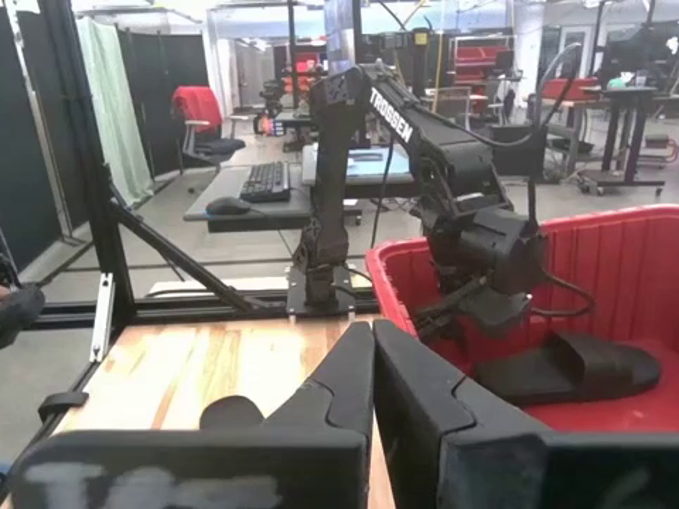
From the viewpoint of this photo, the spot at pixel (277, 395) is 644 mm away.
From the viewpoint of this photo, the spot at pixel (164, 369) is 708 mm away.
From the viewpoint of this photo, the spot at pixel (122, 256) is 788 mm away.
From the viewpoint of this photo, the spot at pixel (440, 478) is 61 mm away.
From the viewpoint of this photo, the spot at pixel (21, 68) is 3261 mm away.
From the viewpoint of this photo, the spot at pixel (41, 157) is 3472 mm away.
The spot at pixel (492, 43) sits 4277 mm from the camera.
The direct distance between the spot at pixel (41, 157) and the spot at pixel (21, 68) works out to 637 mm.
